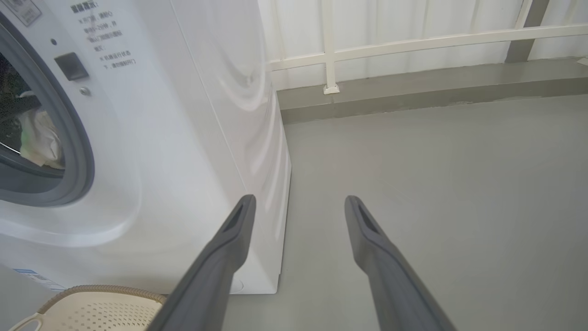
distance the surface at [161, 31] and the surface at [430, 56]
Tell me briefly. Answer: Close to 123.7 cm.
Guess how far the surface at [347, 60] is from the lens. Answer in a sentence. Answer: The surface at [347, 60] sits about 107.4 cm away.
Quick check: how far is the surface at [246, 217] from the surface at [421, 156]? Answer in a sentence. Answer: I get 79.4 cm.
